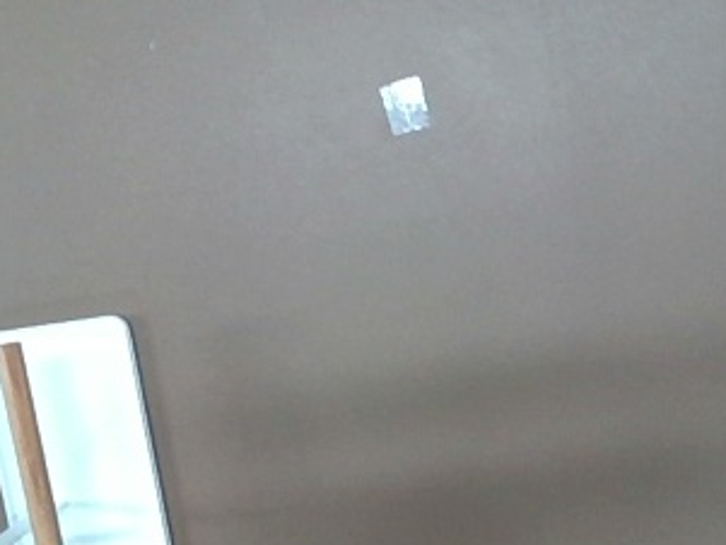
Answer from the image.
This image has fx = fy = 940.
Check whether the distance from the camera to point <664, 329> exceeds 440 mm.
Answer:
yes
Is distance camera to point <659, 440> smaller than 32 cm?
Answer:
no
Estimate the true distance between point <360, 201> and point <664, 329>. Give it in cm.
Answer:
19.9 cm
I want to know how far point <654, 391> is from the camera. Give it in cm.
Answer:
56.1 cm
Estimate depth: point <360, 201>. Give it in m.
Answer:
0.573 m
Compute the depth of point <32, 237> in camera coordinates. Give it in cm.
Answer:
60.3 cm
